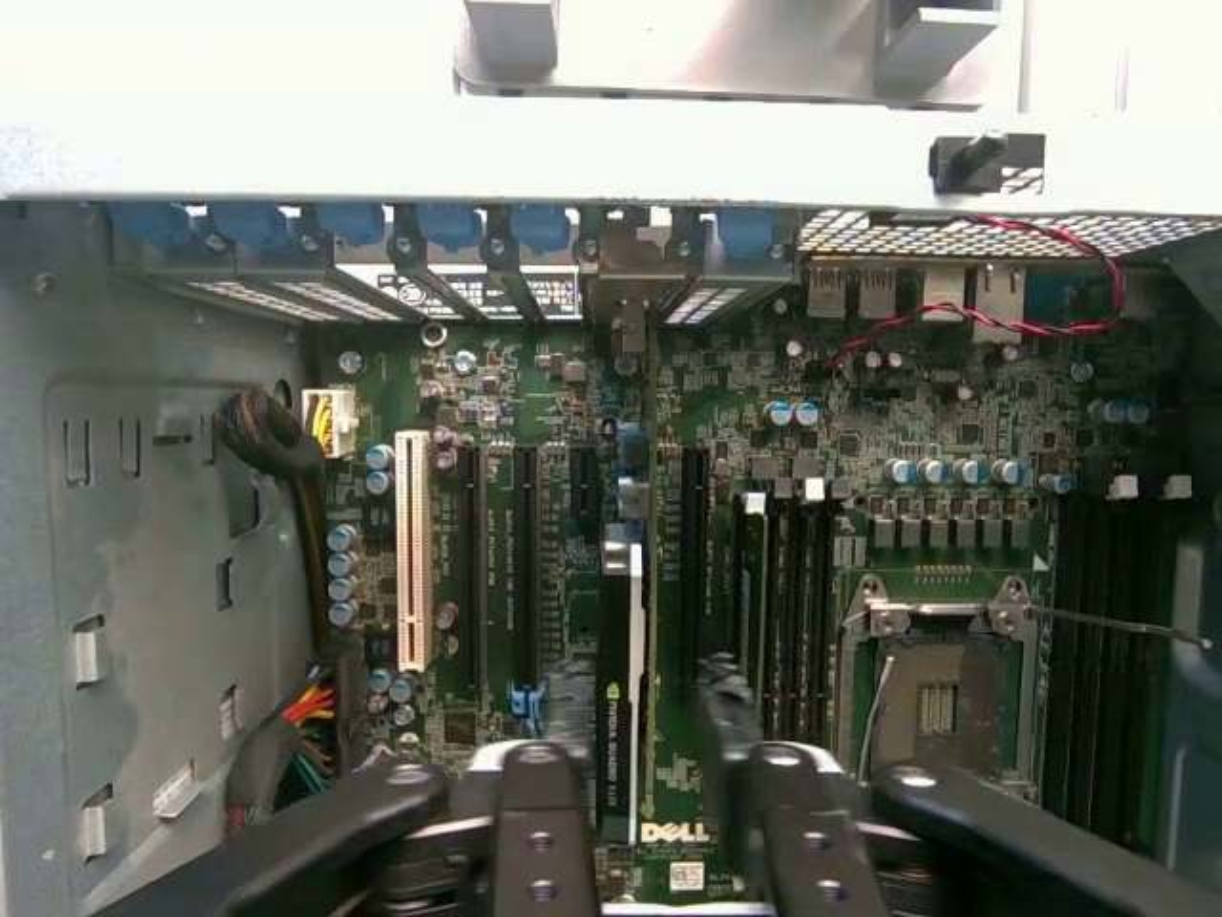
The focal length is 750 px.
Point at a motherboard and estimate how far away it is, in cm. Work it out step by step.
Position in the image: (569, 516)
Opposite edges: (344, 631), (1057, 564)
Size in the image = sqrt((1057 - 344)^2 + (631 - 564)^2) = 716 px
Physical size ≈ 27.0 cm
Distance = focal length * physical size / size in the image = 750 * 27.0 / 716 = 28.3 cm
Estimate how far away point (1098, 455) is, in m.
0.281
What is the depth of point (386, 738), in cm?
28.3
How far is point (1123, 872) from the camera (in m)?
0.079
